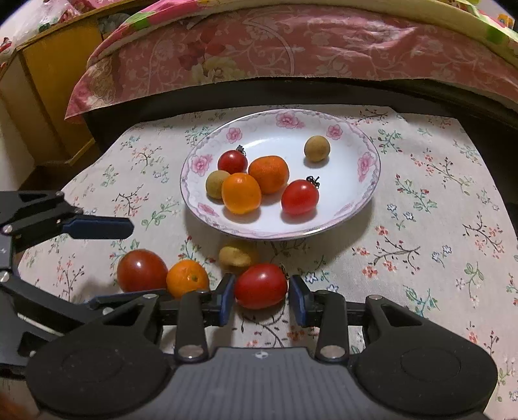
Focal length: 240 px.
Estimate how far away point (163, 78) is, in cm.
31.0
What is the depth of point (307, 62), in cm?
25.3
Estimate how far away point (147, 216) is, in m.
0.230
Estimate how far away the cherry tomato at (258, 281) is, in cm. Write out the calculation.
True size ≈ 2.7 cm
Endpoints: (254, 265), (266, 308)
Apparent size = √((266 - 254)² + (308 - 265)²) = 45 px
Distance = focal length × true size / apparent size = 240 × 2.7 / 45 = 14.4 cm
